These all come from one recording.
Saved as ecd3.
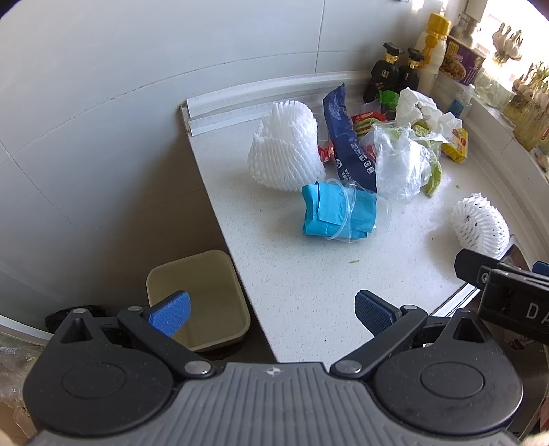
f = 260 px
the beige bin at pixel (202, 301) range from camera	726 mm.
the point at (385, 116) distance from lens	406 mm.
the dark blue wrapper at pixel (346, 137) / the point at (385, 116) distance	131 mm.
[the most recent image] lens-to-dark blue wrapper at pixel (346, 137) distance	352 mm.
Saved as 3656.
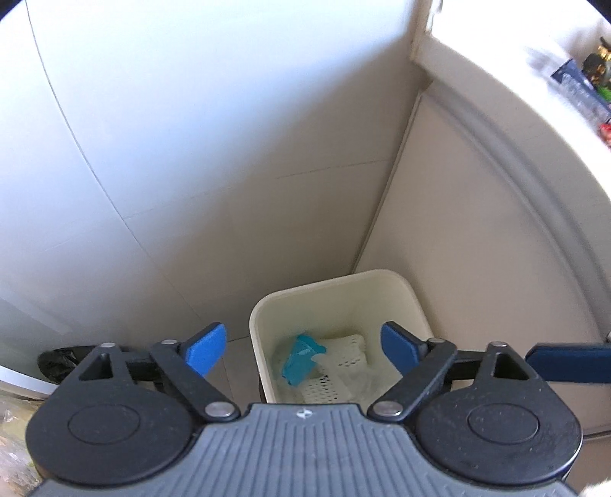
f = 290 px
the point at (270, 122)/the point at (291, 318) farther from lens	The point at (291, 318).
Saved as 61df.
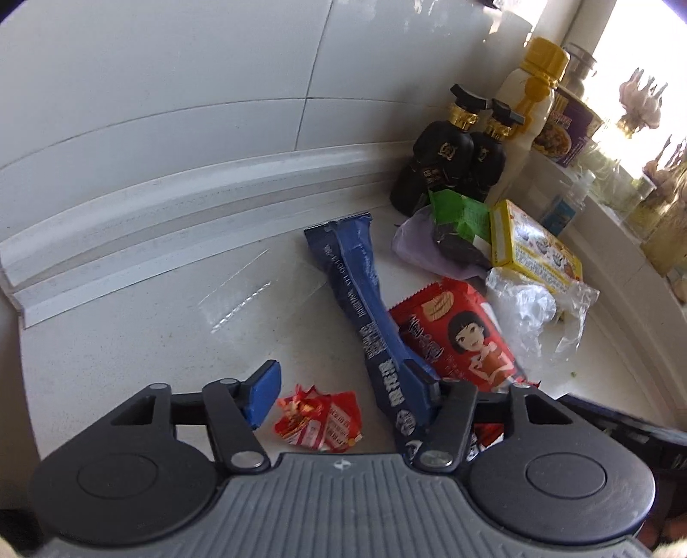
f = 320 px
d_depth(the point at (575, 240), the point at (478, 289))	63 mm.
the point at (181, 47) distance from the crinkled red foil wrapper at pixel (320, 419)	231 mm.
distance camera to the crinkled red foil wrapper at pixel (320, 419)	166 mm.
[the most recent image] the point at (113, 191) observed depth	166 mm.
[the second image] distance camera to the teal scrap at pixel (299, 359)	449 mm.
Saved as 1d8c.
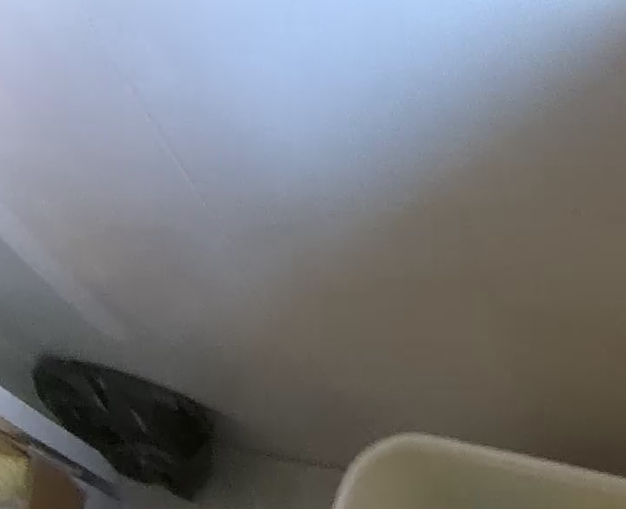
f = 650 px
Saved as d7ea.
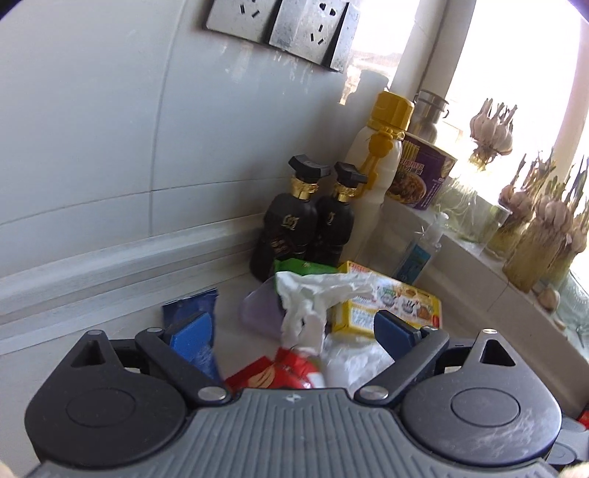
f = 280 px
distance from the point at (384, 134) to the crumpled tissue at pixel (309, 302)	207 mm.
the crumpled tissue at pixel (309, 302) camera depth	210 mm.
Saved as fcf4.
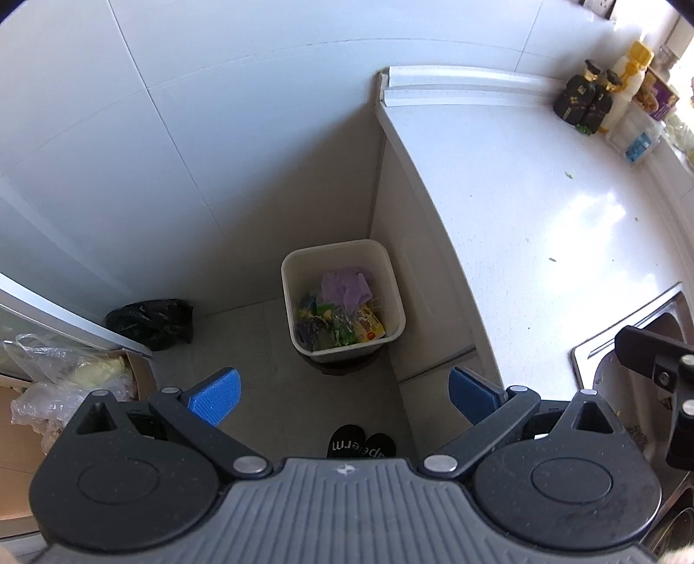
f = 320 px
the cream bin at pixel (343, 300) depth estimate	759 mm.
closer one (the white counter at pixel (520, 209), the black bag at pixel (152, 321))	The white counter.
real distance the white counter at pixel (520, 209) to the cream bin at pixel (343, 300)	463 mm.
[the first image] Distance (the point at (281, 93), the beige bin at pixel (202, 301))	605 mm.
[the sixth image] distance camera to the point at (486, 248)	376 mm.
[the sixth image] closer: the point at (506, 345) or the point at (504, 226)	The point at (506, 345).
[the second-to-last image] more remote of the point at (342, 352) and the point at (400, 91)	The point at (400, 91).
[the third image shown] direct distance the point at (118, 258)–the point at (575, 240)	502 mm.
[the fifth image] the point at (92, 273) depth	190 mm.
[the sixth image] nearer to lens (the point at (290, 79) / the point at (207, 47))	The point at (207, 47).
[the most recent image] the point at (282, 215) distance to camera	705 mm.
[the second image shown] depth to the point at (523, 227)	196 mm.
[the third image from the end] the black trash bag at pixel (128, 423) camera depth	875 mm.
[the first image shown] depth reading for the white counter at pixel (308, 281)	297 mm.
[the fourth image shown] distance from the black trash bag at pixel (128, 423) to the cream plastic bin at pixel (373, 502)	582 mm.
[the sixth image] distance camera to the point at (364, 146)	558 mm.
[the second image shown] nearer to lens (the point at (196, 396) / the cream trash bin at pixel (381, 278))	The point at (196, 396).
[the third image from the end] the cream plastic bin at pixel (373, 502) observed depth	382 mm.
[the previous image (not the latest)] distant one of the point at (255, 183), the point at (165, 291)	The point at (255, 183).
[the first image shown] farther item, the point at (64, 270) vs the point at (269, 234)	The point at (64, 270).
